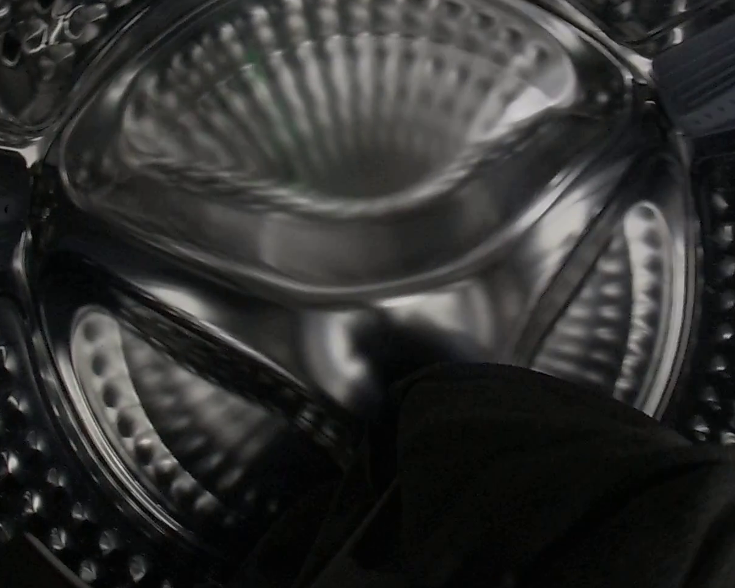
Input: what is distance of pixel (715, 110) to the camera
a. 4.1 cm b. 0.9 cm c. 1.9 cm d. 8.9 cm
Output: d. 8.9 cm
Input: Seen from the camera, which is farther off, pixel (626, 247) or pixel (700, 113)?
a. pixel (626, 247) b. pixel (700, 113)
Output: a. pixel (626, 247)
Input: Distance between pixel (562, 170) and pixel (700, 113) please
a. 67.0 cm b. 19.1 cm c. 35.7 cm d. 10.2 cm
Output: d. 10.2 cm
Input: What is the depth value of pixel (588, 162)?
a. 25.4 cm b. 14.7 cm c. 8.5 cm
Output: b. 14.7 cm
